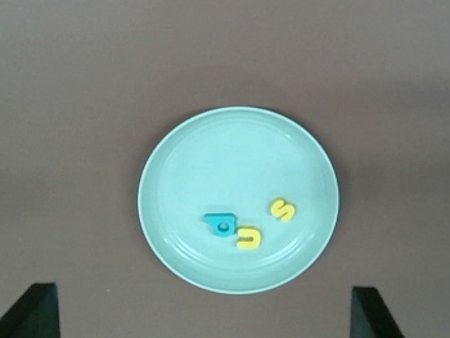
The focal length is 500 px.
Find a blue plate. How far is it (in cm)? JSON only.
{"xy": [232, 160], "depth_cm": 50.3}
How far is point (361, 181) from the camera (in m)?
0.512
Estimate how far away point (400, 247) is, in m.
0.529
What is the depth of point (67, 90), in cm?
48.8
